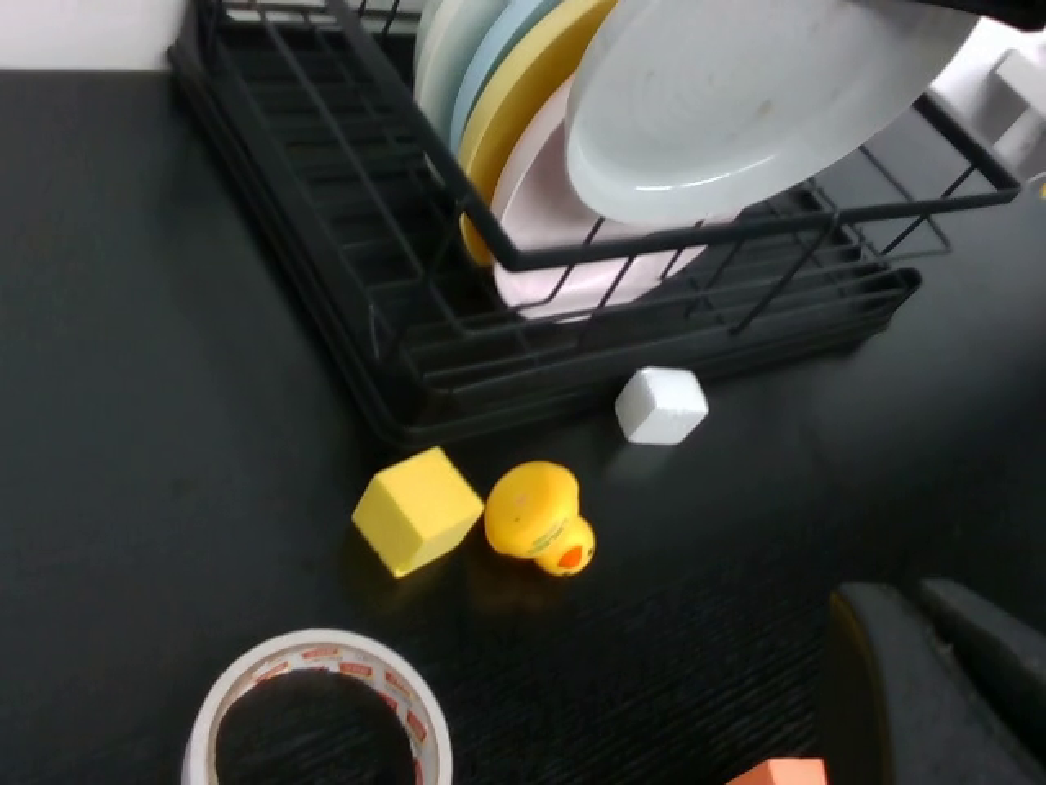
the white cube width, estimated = 2in
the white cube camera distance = 20in
